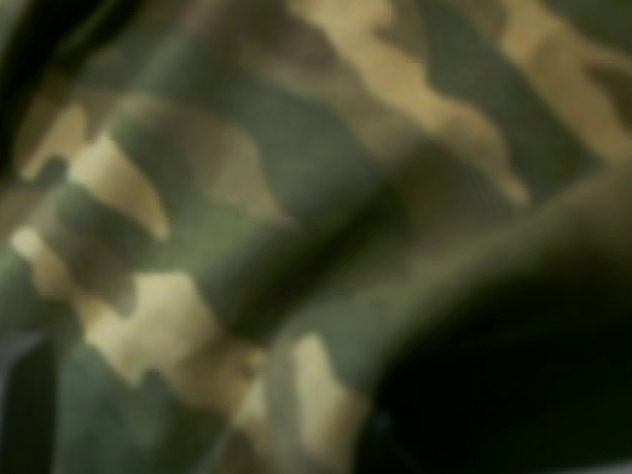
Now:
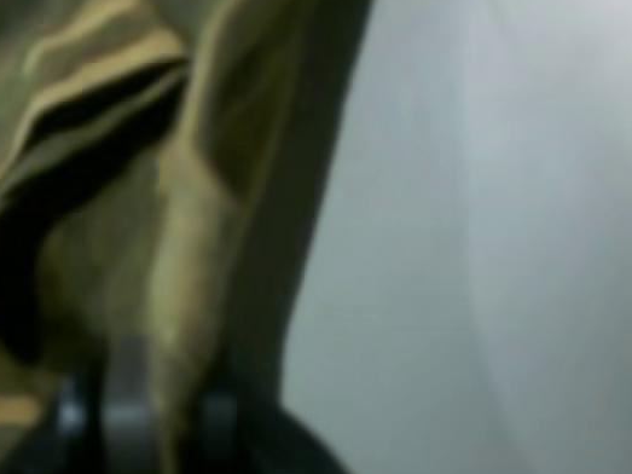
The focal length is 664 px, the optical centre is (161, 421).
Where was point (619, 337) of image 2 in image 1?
out of view
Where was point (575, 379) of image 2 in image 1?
out of view
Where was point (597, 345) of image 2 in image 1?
out of view
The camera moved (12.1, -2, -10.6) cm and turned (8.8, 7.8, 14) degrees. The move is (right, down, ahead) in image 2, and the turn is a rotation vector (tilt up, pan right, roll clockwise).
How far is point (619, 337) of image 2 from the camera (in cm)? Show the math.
Match in image 1: out of view, so can't triangulate
Depth ≈ 11.7 cm
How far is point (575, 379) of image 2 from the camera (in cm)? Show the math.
Match in image 1: out of view, so can't triangulate
Depth ≈ 12.0 cm
